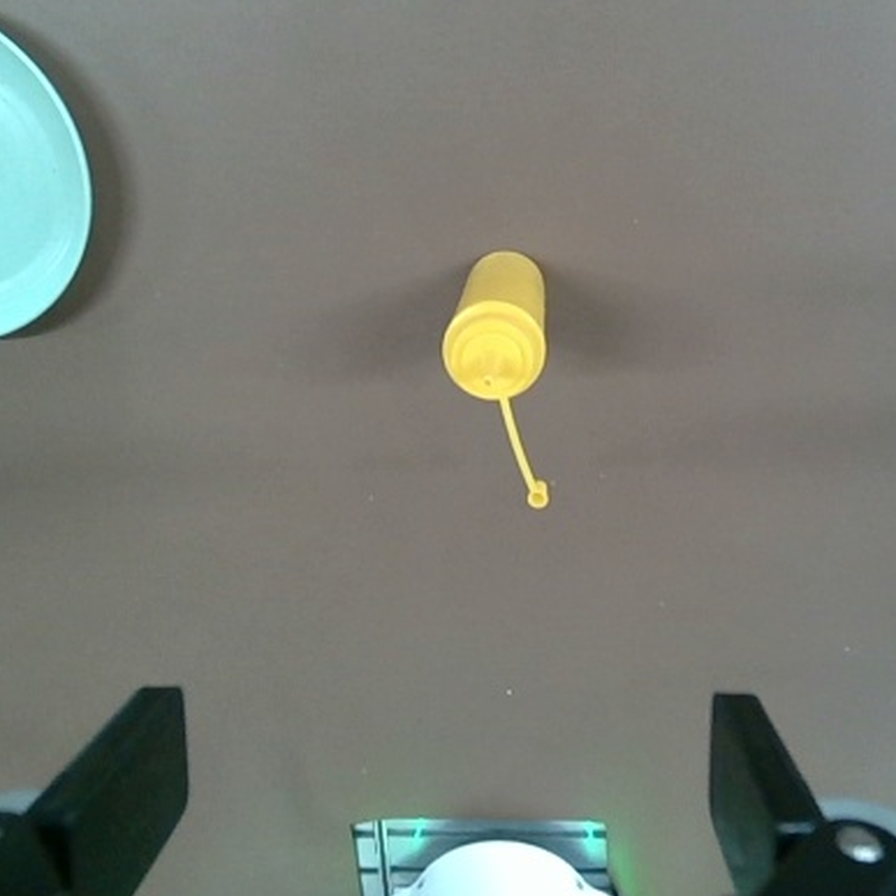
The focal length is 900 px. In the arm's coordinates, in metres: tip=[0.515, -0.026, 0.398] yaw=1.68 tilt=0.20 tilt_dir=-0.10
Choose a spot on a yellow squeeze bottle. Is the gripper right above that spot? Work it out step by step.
Yellow squeeze bottle: pixel (496, 334)
Going straight down, the gripper lands at: (508, 344)
Gap right in the image ≈ -0.006 m
Gap up in the image ≈ 0.005 m
Image right, in the arm's axes = (cos(yaw), sin(yaw)) = (cos(1.68), sin(1.68)) = (-0.109, 0.994)
Image up, in the arm's axes = (-sin(yaw), cos(yaw)) = (-0.994, -0.109)
Move = gap right · image right + gap up · image up = -0.006 · (-0.109, 0.994) + 0.005 · (-0.994, -0.109) = (-0.004, -0.007) m
Goal = tip + move = (0.515, -0.026) + (-0.004, -0.007) = (0.511, -0.033) m
Length of the move = √((-0.004)² + (-0.007)²) = 0.008 m
Lined up (within 0.02 m)? 0.008 < 0.02, so yes
